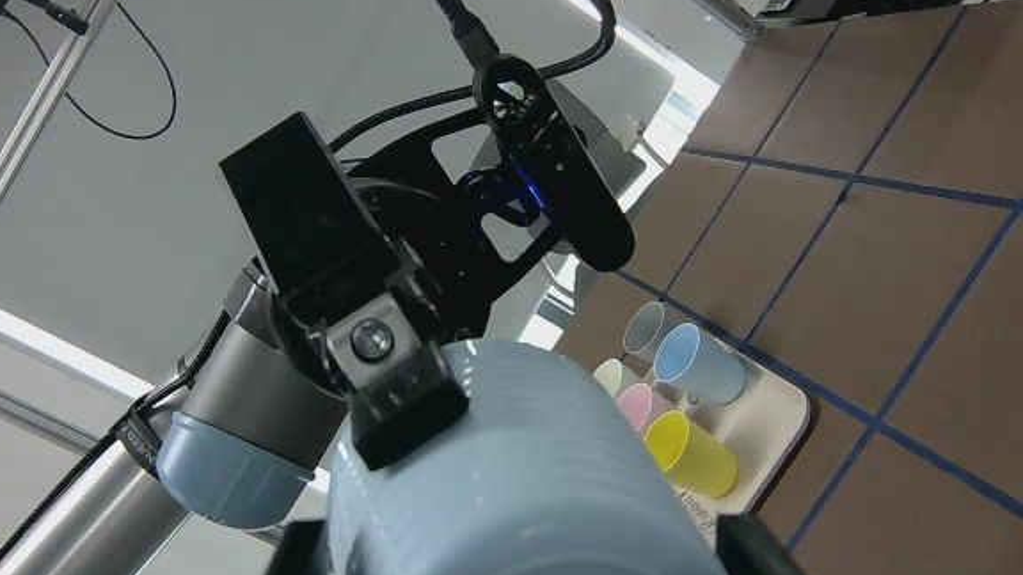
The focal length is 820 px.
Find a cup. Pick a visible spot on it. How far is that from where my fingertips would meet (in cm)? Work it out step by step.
Where the fingertips would meet: at (520, 558), depth ~ 16.0 cm
Cup: at (689, 455), depth ~ 86.5 cm
Ahead = object depth - fingertip depth = 86.5 - 16.0 = 70.5 cm
Right of the fingertips ~ 22.6 cm
Down from the fingertips ~ 15.6 cm
Distance = sqrt(ahead**2 + right**2 + down**2) = sqrt(70.5**2 + 22.6**2 + 15.6**2) = 75.7 cm
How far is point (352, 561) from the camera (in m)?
0.137
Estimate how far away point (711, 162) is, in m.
1.324
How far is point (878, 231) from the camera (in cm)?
89.6
